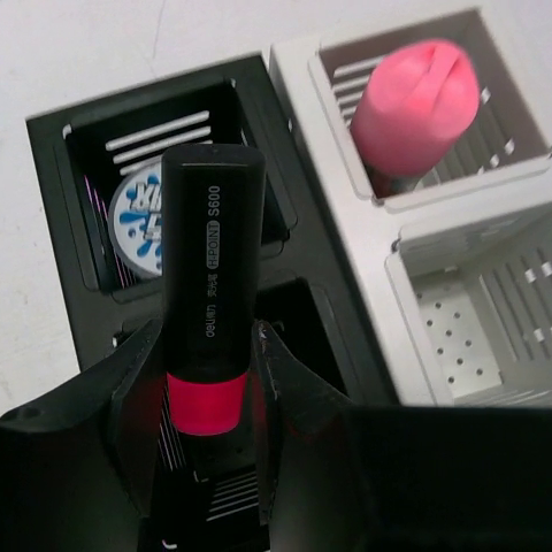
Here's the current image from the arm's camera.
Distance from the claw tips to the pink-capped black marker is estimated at 28 millimetres.
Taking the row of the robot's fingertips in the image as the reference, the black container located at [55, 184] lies above it.
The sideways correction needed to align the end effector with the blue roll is 39 millimetres left.
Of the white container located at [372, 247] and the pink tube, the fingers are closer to the white container.
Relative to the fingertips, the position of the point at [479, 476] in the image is lower.
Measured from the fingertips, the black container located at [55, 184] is 92 millimetres away.
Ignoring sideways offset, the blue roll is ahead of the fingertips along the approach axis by 77 millimetres.
